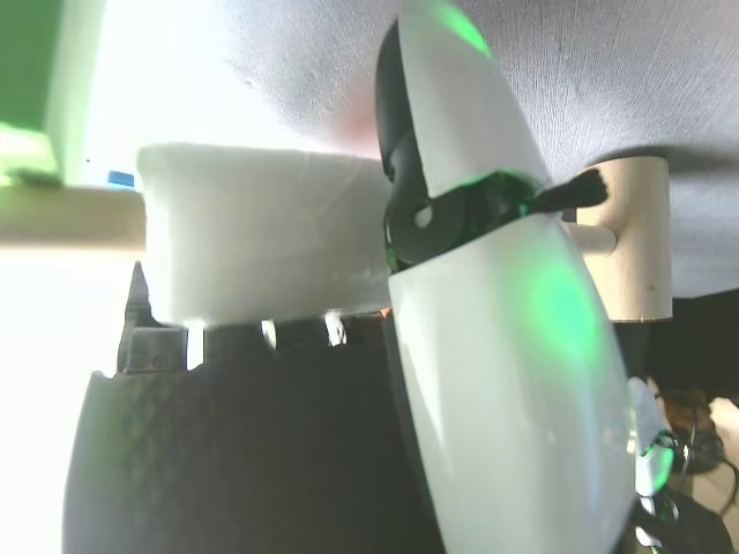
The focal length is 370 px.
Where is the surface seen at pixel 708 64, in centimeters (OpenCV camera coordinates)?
(9.8, -6.8, 9.8)

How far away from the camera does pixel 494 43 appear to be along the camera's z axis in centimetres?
10.2

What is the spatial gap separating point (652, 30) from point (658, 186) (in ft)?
0.256

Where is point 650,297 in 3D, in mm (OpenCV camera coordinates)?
(116, 0, 148)

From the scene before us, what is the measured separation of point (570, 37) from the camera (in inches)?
3.79

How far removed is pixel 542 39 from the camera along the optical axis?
0.098 metres

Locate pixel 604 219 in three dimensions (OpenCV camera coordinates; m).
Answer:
(0.100, -0.033, 0.155)

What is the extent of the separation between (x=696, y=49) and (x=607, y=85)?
0.078 feet

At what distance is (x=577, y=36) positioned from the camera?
3.77 inches

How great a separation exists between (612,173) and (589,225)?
2.5 cm

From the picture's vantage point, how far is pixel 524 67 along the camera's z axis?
0.362 feet

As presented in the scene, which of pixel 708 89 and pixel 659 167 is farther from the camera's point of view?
pixel 659 167

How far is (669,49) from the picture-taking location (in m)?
0.096

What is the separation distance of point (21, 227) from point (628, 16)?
0.144 meters

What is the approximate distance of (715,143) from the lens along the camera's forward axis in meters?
0.137

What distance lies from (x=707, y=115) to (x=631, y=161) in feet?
0.097

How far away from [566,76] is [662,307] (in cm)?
10.3

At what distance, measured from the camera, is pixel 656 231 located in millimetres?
149

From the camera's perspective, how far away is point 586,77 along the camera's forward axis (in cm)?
11.1
